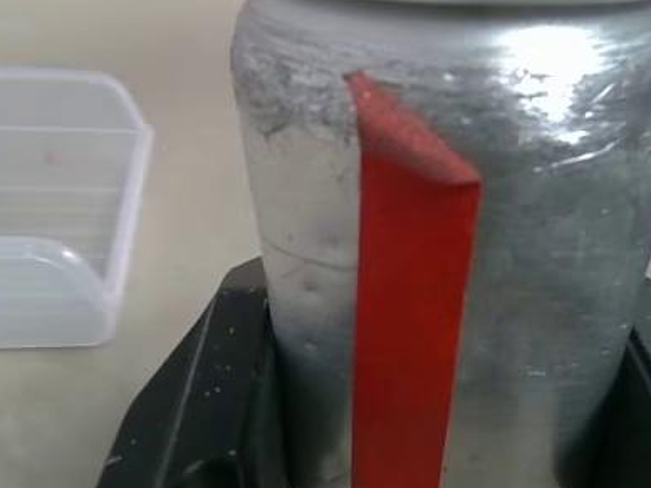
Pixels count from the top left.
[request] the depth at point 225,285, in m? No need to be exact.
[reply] Approximately 0.08 meters.
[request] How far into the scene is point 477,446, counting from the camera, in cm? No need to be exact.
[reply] Roughly 7 centimeters from the viewpoint.
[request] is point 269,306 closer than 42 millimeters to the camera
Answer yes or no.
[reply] No.
